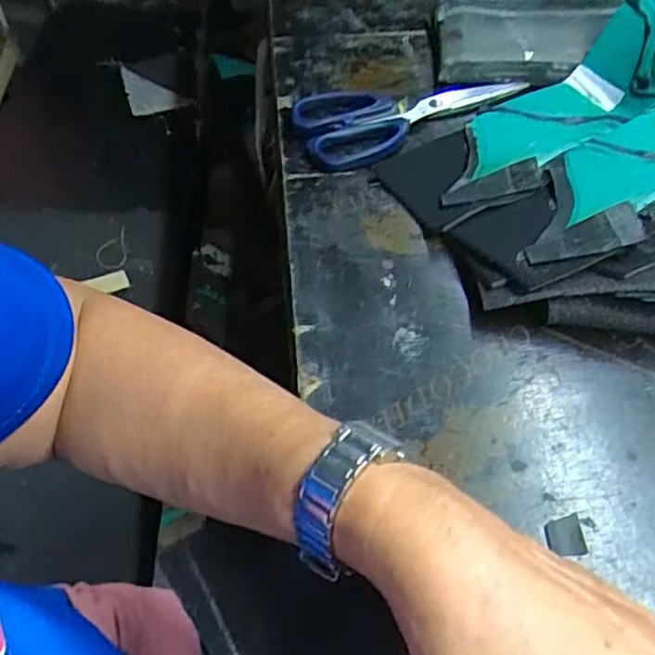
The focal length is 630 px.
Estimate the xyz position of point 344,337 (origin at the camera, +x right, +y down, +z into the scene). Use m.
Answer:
(0.010, 0.006, 0.362)

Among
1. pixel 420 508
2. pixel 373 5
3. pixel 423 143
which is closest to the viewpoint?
pixel 420 508

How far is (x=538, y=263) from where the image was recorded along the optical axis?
1.155 ft

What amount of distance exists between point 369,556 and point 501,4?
1.551 ft

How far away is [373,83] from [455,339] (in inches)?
9.10

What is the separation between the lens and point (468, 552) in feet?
0.64

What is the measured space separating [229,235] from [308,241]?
2.956 ft

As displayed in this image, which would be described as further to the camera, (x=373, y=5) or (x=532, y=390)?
(x=373, y=5)

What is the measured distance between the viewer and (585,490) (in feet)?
1.01

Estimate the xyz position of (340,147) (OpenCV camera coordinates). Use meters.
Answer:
(0.009, -0.127, 0.444)

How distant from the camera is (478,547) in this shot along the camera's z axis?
196 millimetres

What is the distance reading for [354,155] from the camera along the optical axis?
0.43m

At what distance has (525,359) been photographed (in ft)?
1.16

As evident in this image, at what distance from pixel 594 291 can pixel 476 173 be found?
0.12m

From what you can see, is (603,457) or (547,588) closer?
(547,588)

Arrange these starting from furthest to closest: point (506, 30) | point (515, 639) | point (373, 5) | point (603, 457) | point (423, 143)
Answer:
point (373, 5) > point (506, 30) > point (423, 143) > point (603, 457) > point (515, 639)

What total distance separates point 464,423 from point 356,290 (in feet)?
0.34

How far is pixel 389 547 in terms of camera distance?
0.20 meters

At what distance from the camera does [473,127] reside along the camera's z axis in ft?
1.46

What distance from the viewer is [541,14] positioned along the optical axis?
49.4 cm

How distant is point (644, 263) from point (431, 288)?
118 millimetres

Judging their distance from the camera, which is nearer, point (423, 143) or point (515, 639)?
point (515, 639)

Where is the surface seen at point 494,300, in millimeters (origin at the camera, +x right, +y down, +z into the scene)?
(95, -16, 357)
